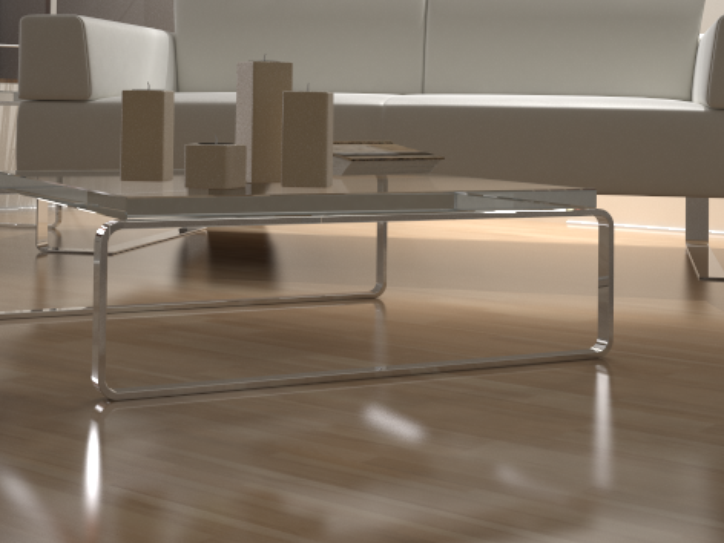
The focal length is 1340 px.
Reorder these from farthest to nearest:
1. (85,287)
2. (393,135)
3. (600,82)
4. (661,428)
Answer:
(600,82), (393,135), (85,287), (661,428)

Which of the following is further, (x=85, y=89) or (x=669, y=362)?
(x=85, y=89)

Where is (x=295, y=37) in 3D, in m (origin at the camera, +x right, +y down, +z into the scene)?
(-0.18, -0.64, 3.62)

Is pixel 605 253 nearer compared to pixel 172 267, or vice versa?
pixel 605 253

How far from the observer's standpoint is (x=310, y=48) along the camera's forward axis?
361 centimetres

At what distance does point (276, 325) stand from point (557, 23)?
1.57 meters

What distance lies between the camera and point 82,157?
3120mm

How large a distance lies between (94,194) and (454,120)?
1320 millimetres

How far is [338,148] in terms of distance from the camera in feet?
7.48

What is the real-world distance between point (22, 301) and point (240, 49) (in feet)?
4.49

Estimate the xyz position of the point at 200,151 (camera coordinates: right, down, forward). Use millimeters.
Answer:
(-224, -166, 1847)

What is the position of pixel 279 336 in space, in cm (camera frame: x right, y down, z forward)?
(-13, 10, 217)

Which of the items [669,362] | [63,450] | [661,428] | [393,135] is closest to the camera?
[63,450]

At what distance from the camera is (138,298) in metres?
2.56

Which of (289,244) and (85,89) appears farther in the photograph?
(289,244)

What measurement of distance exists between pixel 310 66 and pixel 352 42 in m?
0.13

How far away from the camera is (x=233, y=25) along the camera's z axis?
3661 millimetres

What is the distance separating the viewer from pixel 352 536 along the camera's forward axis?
119 cm

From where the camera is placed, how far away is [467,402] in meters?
1.72

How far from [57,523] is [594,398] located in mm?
795

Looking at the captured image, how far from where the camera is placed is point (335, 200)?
1.80 metres

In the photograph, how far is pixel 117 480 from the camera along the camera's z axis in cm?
133

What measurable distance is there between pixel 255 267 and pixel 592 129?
2.68ft
